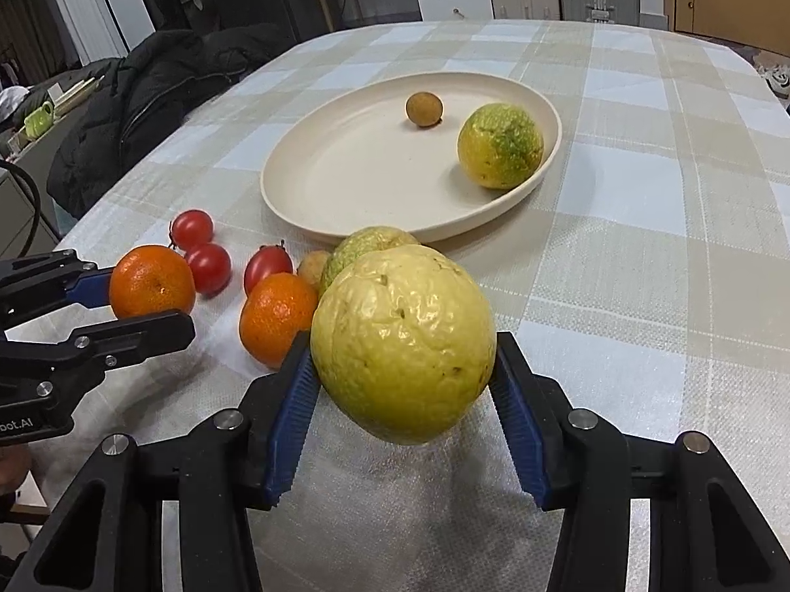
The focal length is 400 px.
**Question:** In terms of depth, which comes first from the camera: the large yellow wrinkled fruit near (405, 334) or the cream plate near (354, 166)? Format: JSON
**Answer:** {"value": "large yellow wrinkled fruit"}

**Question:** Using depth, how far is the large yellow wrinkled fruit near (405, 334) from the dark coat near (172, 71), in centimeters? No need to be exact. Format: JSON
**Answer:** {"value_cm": 92}

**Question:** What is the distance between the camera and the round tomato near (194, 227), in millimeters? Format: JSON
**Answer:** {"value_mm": 252}

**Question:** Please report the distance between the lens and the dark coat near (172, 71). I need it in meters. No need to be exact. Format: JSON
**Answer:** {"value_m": 0.74}

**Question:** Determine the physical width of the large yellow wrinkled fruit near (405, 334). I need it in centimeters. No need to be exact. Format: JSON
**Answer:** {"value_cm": 5}

